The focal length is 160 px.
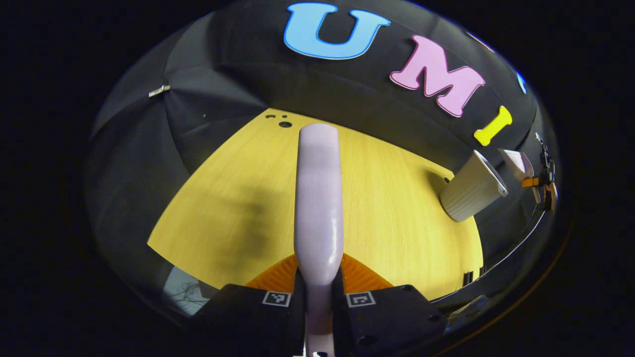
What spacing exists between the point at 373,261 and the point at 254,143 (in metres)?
0.546

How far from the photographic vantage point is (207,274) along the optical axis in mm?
201

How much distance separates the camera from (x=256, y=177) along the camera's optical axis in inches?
16.18

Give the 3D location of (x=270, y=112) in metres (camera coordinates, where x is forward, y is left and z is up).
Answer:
(0.721, 0.240, 0.403)

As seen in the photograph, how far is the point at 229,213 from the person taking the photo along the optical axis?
31.6 centimetres

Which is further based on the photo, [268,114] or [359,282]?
[268,114]

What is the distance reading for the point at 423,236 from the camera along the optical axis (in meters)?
0.377

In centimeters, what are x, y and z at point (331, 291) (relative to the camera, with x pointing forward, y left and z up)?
(8.7, -1.0, -8.9)

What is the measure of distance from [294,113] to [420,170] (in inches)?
27.30

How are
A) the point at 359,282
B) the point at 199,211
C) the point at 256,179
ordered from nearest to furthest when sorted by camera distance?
the point at 359,282
the point at 199,211
the point at 256,179

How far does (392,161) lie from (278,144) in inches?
18.54

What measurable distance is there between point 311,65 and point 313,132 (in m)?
0.577

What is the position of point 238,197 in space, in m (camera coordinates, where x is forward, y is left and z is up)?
(0.353, 0.193, -0.044)

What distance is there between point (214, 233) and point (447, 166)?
1.114m

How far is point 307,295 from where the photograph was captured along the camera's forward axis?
86mm

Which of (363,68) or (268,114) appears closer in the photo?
(363,68)

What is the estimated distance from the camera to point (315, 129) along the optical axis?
0.138 metres

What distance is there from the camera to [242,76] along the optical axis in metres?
0.535

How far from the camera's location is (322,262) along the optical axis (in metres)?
0.096

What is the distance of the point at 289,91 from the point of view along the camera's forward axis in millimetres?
615

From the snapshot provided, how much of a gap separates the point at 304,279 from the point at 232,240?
25.4 centimetres

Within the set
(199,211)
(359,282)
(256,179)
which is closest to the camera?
(359,282)
